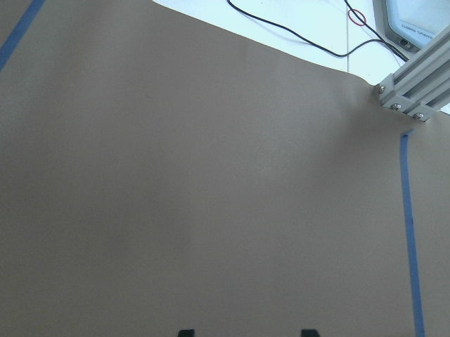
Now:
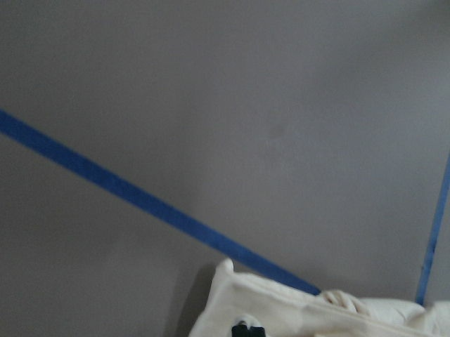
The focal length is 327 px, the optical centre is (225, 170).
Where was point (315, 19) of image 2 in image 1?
[234, 235]
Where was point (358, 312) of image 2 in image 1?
out of view
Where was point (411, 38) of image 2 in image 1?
[338, 200]
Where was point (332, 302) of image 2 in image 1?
out of view
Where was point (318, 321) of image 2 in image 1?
out of view
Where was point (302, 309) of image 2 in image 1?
out of view
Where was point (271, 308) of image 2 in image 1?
out of view
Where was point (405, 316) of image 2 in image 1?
out of view
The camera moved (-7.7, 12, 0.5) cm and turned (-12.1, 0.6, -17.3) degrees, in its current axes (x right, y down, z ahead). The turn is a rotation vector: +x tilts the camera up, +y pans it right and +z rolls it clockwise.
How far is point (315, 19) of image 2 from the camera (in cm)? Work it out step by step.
Match in image 1: (234, 235)
Lens distortion: small
Corrected for the turn = (234, 235) rotated by (12.1, -0.6, 17.3) degrees = (221, 165)
Parallax in y = 165 - 19 = 146 px
Pixels from centre = 165 - 170 = -5 px
Depth = (focal length * move down - pixels from centre * move ahead) / parallax = (327 * 12 - (-5) * 0.5) / 146 = (3924 - (-2.5)) / 146 = 3926.5 / 146 = 26.9 cm
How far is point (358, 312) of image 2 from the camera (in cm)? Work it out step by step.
Match in image 1: out of view, so can't triangulate
Estimated depth: about 21.5 cm
